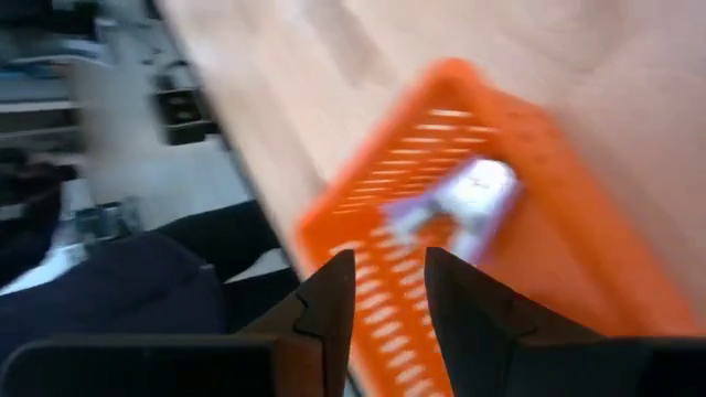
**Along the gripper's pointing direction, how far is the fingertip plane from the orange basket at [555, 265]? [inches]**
About 0.9 in

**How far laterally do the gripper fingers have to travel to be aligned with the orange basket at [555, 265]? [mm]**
67 mm right

